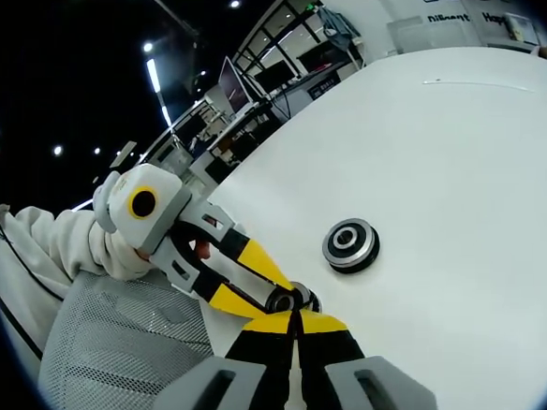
[INFO] farther from lens, pixel (x=209, y=86) or pixel (x=387, y=296): Pixel (x=209, y=86).
[INFO] farther from lens, pixel (x=367, y=116) or pixel (x=365, y=193): Pixel (x=367, y=116).
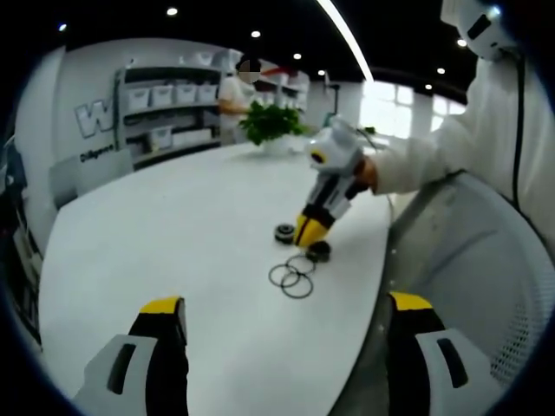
[INFO] farther from lens, pixel (x=362, y=211) or pixel (x=207, y=263): Pixel (x=362, y=211).
[INFO] farther from lens, pixel (x=292, y=230) or pixel (x=154, y=139): Pixel (x=154, y=139).
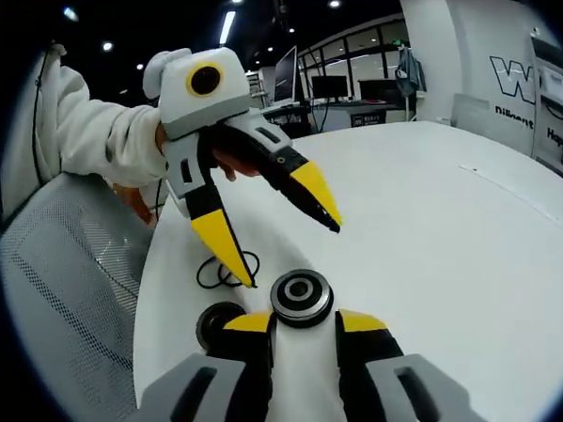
[INFO] farther from lens, pixel (x=161, y=301) or pixel (x=368, y=122): Pixel (x=368, y=122).
[INFO] farther from lens, pixel (x=369, y=207) or pixel (x=418, y=87): Pixel (x=418, y=87).
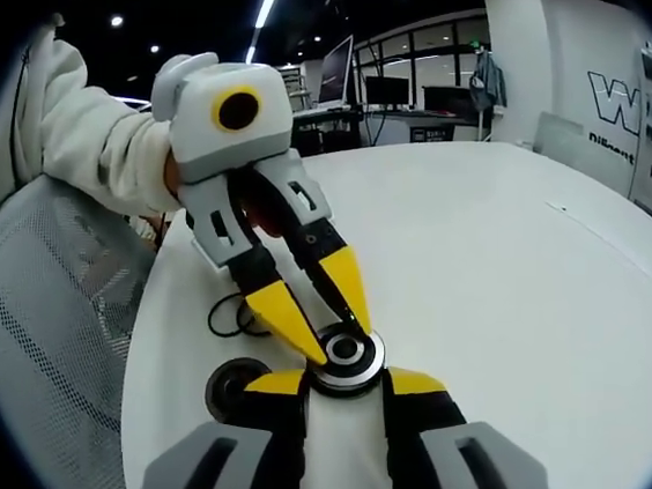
[INFO] farther from lens, pixel (x=301, y=82) or pixel (x=481, y=193): Pixel (x=301, y=82).
[INFO] farther from lens, pixel (x=257, y=65) or pixel (x=301, y=58): Pixel (x=301, y=58).
